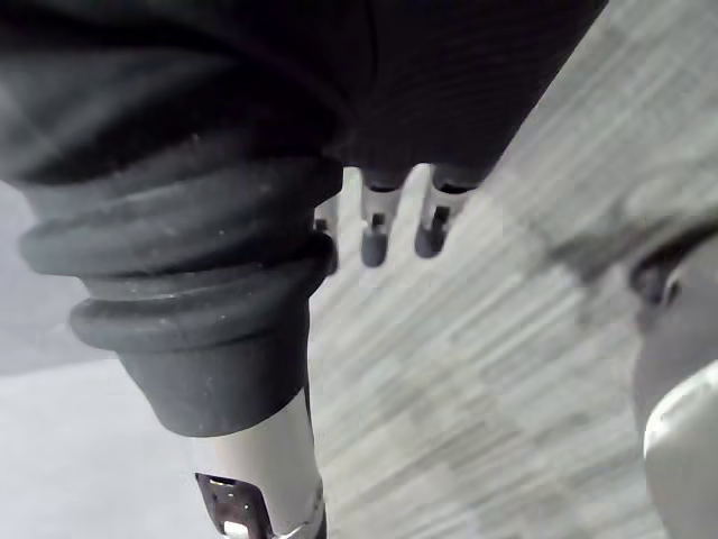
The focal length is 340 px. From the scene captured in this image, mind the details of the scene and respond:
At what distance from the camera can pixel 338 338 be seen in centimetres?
76.5

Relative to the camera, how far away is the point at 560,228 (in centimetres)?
53.5

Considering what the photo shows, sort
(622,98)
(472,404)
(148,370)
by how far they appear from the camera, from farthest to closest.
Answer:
1. (472,404)
2. (622,98)
3. (148,370)

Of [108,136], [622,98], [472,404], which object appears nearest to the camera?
[108,136]

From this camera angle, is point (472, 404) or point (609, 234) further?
point (472, 404)

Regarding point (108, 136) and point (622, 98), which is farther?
point (622, 98)

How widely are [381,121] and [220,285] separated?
5.0 cm

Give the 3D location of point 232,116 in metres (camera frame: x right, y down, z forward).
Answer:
(-0.017, -0.024, 0.049)

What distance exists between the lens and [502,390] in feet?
1.967

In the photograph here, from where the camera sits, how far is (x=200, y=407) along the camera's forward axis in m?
0.071

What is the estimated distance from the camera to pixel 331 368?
78.3 cm

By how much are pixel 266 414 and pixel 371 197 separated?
0.334 feet

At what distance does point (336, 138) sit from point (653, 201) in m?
0.605

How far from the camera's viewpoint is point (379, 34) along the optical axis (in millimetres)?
54

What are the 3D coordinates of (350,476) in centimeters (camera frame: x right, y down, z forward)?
(0.2, 45.3, 78.6)

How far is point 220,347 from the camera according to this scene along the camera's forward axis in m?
0.066

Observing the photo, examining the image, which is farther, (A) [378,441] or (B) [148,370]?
(A) [378,441]

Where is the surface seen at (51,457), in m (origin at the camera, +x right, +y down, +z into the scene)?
(-0.512, 0.302, 0.571)

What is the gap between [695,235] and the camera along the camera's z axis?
0.456 meters

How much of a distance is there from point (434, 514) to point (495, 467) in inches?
7.01

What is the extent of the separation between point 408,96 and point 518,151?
57.8 centimetres

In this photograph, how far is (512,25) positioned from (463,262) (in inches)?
22.97

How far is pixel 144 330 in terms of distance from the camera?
61mm
